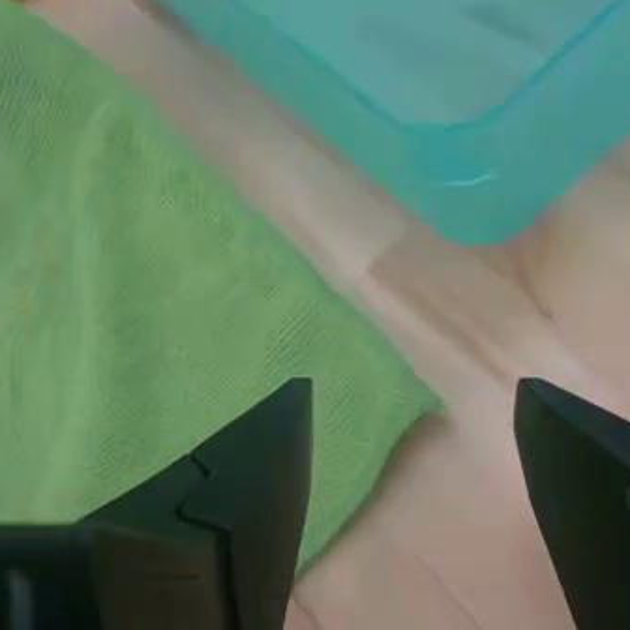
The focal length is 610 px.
Would shoving the teal basket seen at (x=473, y=68) leftward bring it closer to the middle of the picture?
=> yes
Which direction, right or left, would a camera pan that heads away from the teal basket seen at (x=473, y=68)?
=> left
